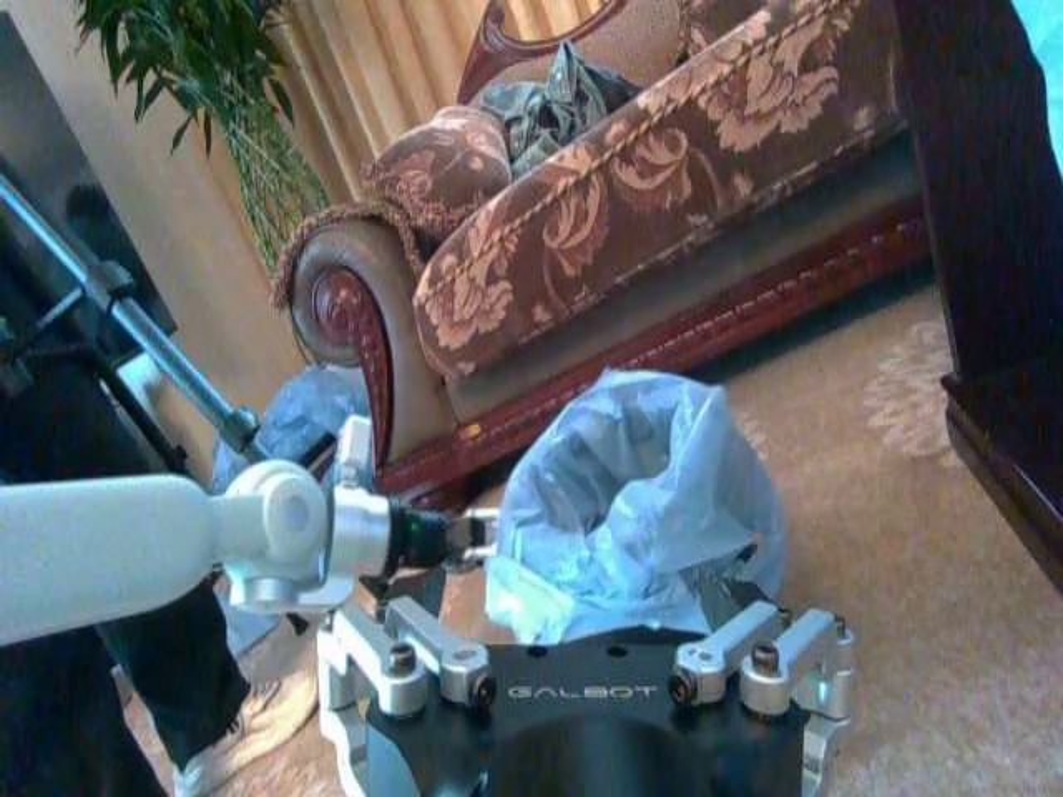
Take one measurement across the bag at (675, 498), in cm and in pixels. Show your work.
Real size ≈ 25.8 cm
Endpoints: (498, 515), (774, 489)
Apparent size = √((774 − 498)² + (515 − 489)²) = 277 px
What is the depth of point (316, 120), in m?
2.639
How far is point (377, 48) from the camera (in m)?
2.450
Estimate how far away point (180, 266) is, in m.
2.508
